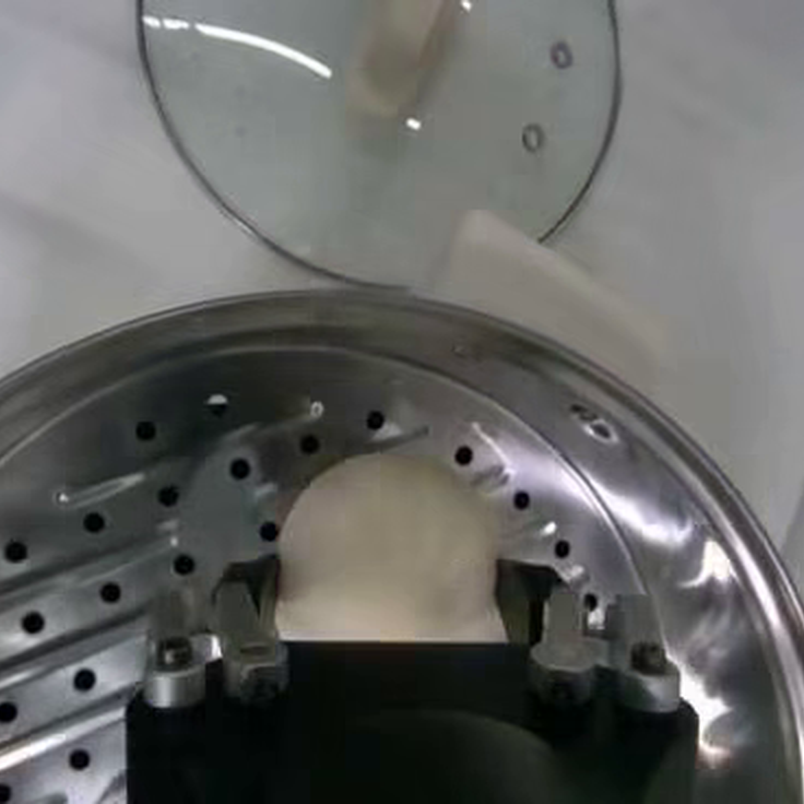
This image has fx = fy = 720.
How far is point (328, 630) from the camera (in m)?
0.22
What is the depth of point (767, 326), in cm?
45.8
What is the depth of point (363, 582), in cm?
22.2
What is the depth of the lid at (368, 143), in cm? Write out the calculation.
Real span ≈ 25.3 cm
Edges: (175, 143), (606, 143)
Apparent span = 606 - 175 = 431 px
Distance from the camera = focal length · real span / apparent span = 720 · 25.3 / 431 = 42.3 cm
